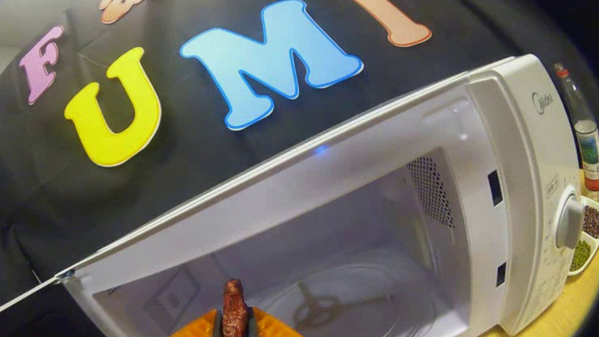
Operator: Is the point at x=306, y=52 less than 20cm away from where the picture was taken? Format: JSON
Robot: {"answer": false}
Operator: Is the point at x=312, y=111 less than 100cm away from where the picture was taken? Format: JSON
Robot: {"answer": true}
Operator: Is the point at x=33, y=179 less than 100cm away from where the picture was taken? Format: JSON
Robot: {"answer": true}
